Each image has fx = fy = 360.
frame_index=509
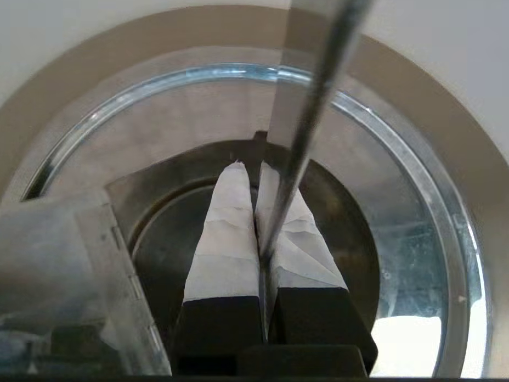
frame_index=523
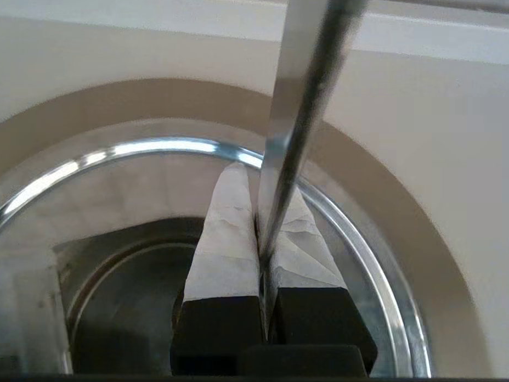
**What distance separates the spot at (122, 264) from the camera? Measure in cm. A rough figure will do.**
It's 18 cm away.

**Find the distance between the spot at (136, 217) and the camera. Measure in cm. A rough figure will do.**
18 cm, roughly.

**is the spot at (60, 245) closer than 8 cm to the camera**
No.

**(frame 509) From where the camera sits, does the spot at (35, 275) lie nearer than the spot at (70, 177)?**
Yes.

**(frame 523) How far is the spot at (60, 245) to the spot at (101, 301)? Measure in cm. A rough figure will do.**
Approximately 4 cm.

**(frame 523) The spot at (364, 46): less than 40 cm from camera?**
Yes.

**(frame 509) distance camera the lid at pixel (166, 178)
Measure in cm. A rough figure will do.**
Close to 19 cm.

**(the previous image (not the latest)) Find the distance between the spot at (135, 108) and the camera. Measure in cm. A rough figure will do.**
Its depth is about 19 cm.

